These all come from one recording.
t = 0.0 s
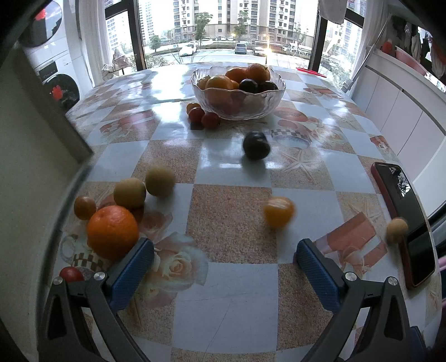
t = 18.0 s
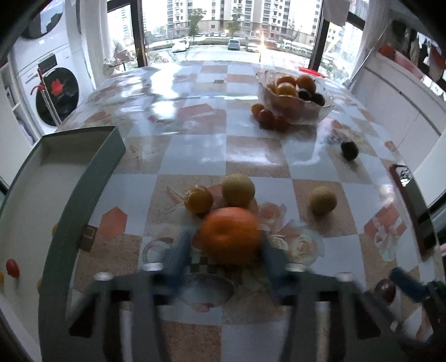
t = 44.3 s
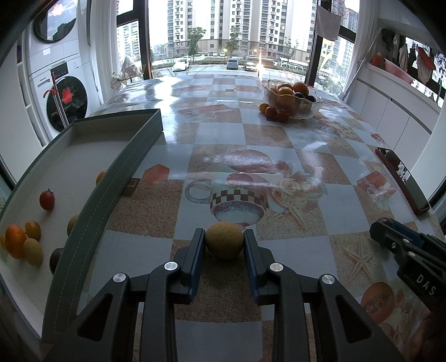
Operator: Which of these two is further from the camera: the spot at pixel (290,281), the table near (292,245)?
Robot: the table near (292,245)
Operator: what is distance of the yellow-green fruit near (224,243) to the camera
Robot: 0.106 m
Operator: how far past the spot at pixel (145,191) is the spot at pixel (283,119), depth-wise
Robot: 0.106 m
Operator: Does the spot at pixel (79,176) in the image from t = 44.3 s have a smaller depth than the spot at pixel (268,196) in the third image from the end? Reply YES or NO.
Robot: NO
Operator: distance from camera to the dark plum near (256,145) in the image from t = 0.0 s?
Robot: 0.149 m
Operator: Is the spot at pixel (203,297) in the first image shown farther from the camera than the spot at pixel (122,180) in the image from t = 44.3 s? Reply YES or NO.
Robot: NO
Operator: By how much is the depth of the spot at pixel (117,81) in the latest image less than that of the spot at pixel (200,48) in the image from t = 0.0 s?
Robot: 1.146 m
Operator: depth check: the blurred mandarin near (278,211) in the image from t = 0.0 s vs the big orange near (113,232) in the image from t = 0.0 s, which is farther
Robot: the blurred mandarin
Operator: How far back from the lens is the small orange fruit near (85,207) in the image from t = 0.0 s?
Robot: 0.110 m
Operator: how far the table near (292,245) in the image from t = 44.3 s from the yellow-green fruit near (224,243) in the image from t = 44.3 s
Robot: 0.060 m
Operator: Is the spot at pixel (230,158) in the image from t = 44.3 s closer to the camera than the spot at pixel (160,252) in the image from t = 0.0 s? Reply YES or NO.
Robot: NO
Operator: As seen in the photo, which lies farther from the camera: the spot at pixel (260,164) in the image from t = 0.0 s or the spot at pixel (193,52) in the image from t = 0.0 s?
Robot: the spot at pixel (193,52) in the image from t = 0.0 s
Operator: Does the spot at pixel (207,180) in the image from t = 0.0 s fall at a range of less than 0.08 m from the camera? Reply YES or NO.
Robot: NO
